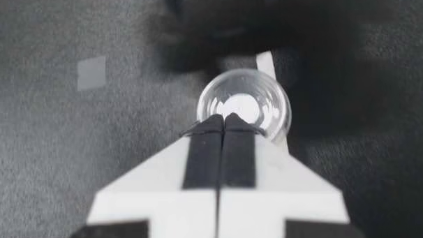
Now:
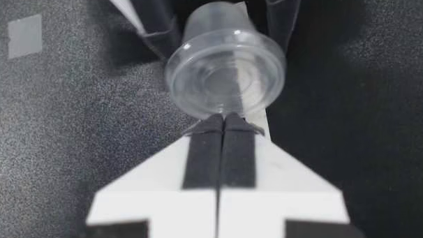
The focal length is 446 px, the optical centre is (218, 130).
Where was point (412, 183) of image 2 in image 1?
[405, 198]
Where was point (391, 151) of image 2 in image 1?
[389, 172]
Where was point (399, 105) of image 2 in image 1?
[396, 137]
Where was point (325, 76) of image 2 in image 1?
[336, 112]
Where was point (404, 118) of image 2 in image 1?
[399, 147]
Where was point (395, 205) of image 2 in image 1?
[392, 216]
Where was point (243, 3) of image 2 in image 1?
[270, 52]
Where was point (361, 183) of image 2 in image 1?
[365, 198]
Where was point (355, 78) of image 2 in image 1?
[360, 114]
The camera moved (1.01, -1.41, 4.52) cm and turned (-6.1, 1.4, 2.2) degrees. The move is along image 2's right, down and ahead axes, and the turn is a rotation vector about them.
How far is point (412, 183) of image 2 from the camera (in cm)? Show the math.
Match in image 1: (405, 198)
Lens distortion: small
Corrected for the turn = (405, 198) rotated by (6.1, -1.4, -2.2) degrees = (392, 143)
Parallax in y = 143 − 183 = -40 px
Pixels from centre = 143 − 130 = 13 px
Depth = (focal length × move down − pixels from centre × move ahead) / parallax = (446 × (-1.41) − 13 × 4.52) / (-40) = (-628.86 − 58.76) / (-40) = -687.62 / (-40) = 17.2 cm
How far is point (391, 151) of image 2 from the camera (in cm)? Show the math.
Match in image 1: (389, 172)
Lens distortion: small
Corrected for the turn = (389, 172) rotated by (6.1, -1.4, -2.2) degrees = (377, 118)
Parallax in y = 118 − 151 = -33 px
Pixels from centre = 118 − 130 = -12 px
Depth = (focal length × move down − pixels from centre × move ahead) / parallax = (446 × (-1.41) − (-12) × 4.52) / (-33) = (-628.86 − (-54.24)) / (-33) = -574.62 / (-33) = 17.4 cm
